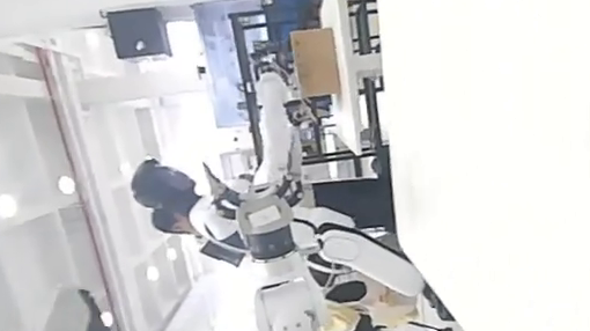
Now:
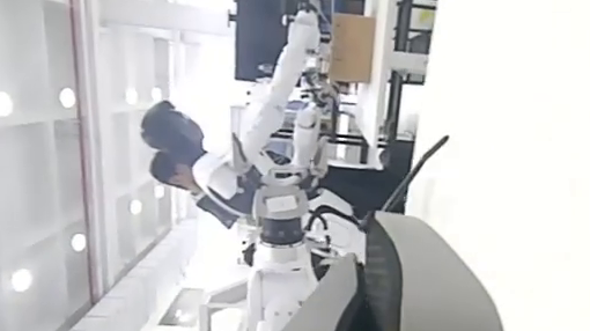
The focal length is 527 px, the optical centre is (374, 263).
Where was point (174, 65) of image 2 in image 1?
[159, 130]
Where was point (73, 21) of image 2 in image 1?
[56, 111]
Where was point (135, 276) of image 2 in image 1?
out of view
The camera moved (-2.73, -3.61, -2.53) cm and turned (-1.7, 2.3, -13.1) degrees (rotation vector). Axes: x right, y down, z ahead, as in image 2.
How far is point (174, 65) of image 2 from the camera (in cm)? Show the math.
In image 1: (159, 130)
Lens distortion: small
Corrected for the turn = (159, 130) rotated by (1.7, -2.3, 13.1) degrees = (171, 62)
Shift in x = 171 - 174 = -3 px, too small to triangulate
Depth ~ 556.5 cm
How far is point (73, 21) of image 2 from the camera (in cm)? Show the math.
In image 1: (56, 111)
Lens distortion: too large to triangulate
Depth ~ 517.7 cm
